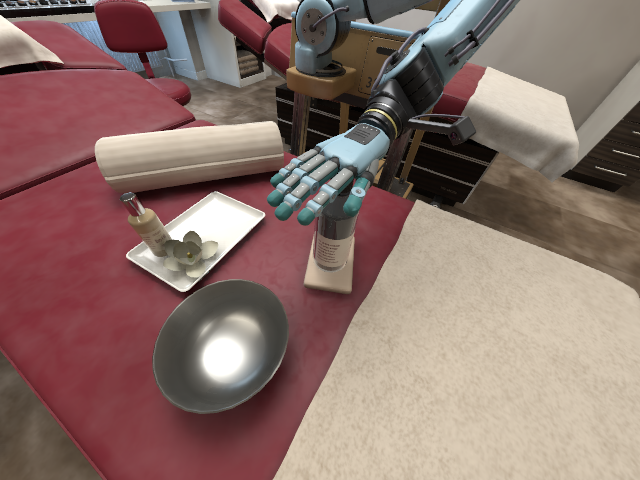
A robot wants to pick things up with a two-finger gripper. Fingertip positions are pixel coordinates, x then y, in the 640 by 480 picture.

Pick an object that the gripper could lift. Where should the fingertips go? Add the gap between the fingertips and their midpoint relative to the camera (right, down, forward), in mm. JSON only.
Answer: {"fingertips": [[233, 368], [236, 421]], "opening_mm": 58, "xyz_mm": [-107, 192, 296]}

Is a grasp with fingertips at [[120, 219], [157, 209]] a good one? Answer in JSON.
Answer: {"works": true}

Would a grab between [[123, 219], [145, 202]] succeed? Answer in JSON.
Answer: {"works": true}

